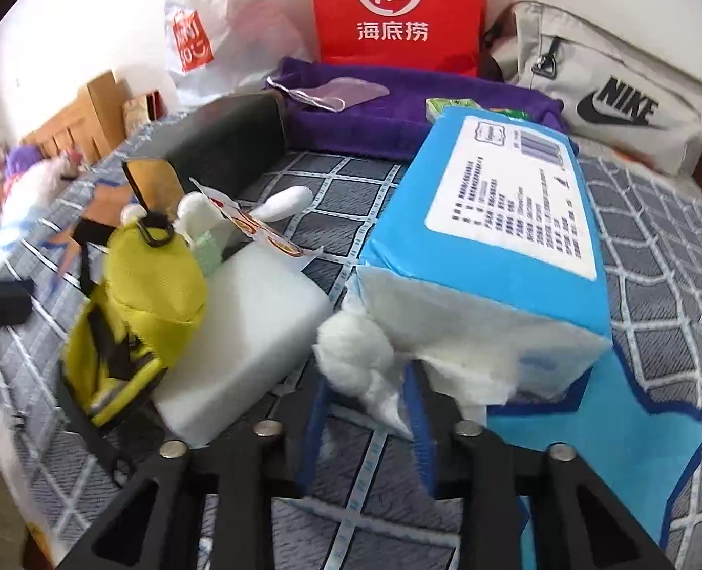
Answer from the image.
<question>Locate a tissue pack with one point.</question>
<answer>494,247</answer>
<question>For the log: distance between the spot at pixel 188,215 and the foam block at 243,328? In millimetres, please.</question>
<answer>59</answer>
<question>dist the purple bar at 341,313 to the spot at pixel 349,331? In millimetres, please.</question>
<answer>No purple bar in view.</answer>
